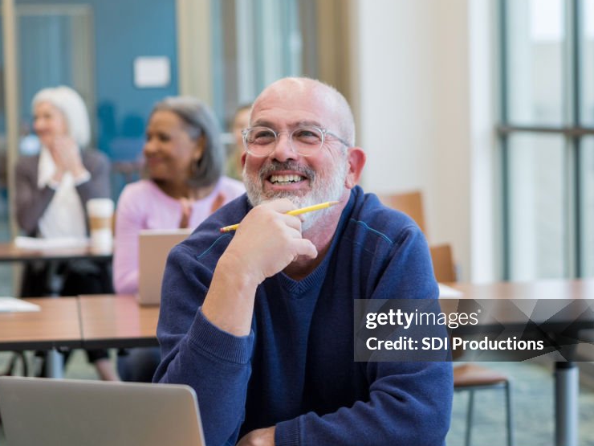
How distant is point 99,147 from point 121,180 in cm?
27

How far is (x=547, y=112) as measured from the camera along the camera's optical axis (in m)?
5.27

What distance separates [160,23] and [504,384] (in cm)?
423

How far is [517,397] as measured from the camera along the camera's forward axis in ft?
15.9

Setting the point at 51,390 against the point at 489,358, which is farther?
the point at 489,358

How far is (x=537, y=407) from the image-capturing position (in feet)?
15.2

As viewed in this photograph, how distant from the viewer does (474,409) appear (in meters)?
4.61

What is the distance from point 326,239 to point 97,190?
137 inches

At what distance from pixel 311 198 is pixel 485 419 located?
279 centimetres

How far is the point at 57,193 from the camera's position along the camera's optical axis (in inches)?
207

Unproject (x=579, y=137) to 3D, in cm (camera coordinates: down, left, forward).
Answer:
(-41, -136, 486)

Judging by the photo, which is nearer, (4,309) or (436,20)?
(4,309)

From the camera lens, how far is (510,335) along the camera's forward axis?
7.83 feet

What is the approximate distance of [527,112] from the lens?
5514mm

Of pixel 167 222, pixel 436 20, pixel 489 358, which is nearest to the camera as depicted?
pixel 489 358

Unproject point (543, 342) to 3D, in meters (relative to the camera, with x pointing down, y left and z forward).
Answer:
(0.24, -0.50, 2.05)

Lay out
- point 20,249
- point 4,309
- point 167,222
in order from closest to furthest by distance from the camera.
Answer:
1. point 4,309
2. point 167,222
3. point 20,249

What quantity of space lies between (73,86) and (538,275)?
342cm

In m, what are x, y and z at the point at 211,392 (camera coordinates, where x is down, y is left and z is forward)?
(0.27, 0.14, 1.61)

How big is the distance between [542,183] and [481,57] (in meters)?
0.88

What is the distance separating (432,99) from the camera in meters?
6.32

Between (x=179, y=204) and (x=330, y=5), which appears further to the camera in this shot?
(x=330, y=5)

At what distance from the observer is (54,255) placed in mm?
4447
